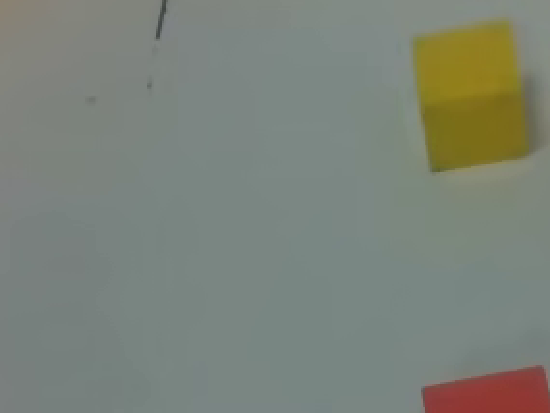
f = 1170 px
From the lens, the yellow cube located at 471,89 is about 0.456 meters away.
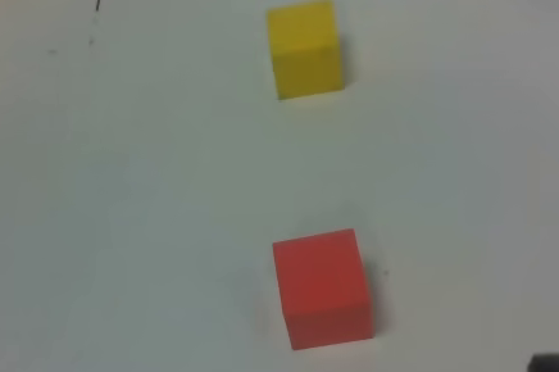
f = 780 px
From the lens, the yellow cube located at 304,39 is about 0.458 meters away.
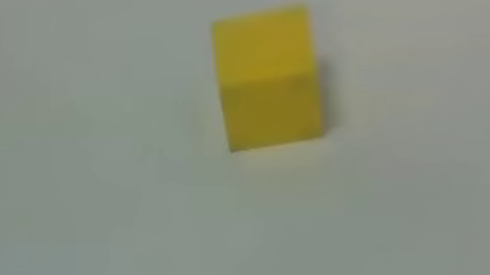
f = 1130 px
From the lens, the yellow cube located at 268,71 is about 0.456 meters away.
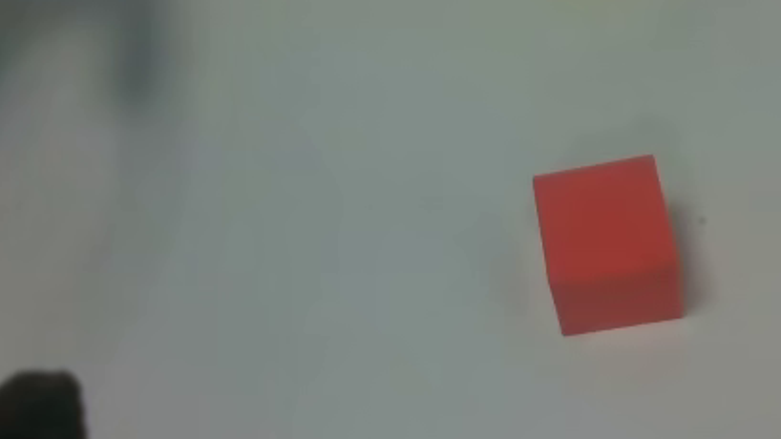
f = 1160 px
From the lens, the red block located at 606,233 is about 0.367 meters away.
